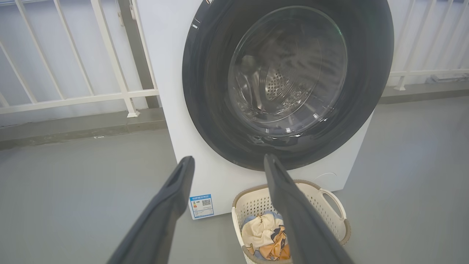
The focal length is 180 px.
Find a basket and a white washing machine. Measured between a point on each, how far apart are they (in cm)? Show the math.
Basket: pixel (251, 204), depth ≈ 57.2 cm
White washing machine: pixel (272, 66), depth ≈ 44.8 cm
Gap across the image ≈ 39.4 cm
Depth gap = 57.2 - 44.8 = 12.4 cm
Total distance = √(gap across the image² + depth gap²) = √(39.4² + 12.4²) = 41.3 cm
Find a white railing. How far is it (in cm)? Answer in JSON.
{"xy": [126, 94], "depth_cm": 105.0}
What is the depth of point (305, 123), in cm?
51.1
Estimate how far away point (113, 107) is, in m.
1.156
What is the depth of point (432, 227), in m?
0.542
